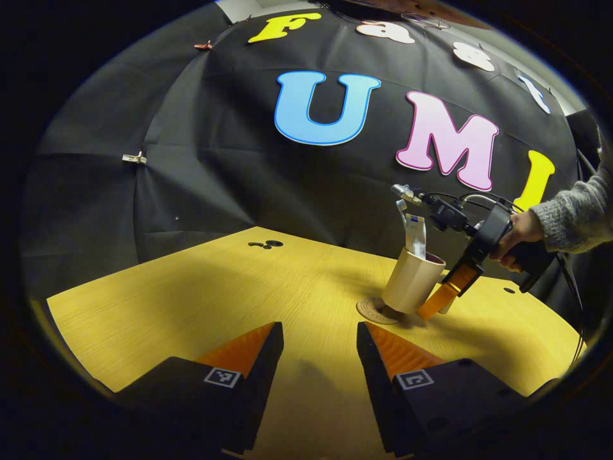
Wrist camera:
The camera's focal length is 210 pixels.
Q1. I'd like to know the distance between the beige cup at (412,289) and the toothpaste tube at (417,235). Roughly is fine.
A1. 94 mm.

Q2. Okay, the round coaster at (373,310) versus the toothpaste tube at (417,235): which one's closer to the camera?
A2. The toothpaste tube.

Q3. How far is pixel (259,299) from where the picture was taken? Roughly is fine.
A3. 311 mm.

Q4. How far off is the beige cup at (412,289) from whoever took this picture? Roughly is fine.
A4. 269 mm.

Q5. Looking at this photo, what's the depth of the yellow wooden desk at (183,301)? Roughly is fine.
A5. 255 mm.

Q6. Can you tell how far pixel (339,296) is from the camera? Roughly is fine.
A6. 369 mm.

